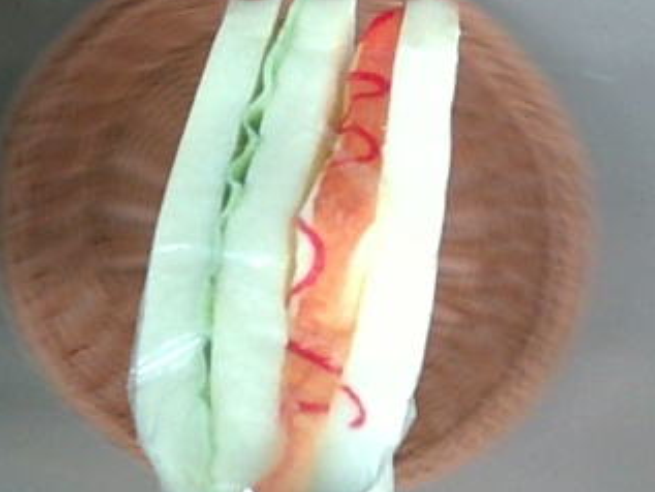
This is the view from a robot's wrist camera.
Give the 3D distance separating the basket near x=77, y=222 and the sandwich near x=294, y=284. Write numbers in words.
thirty-three centimetres

Answer this for the image: the basket near x=77, y=222 closer to the camera than the sandwich near x=294, y=284?
no

need distance the point at x=137, y=269 to the point at x=368, y=476
Write numbers in words.
thirty-five centimetres

Which is nearer in depth, the point at x=604, y=476 or the point at x=244, y=166?
the point at x=244, y=166

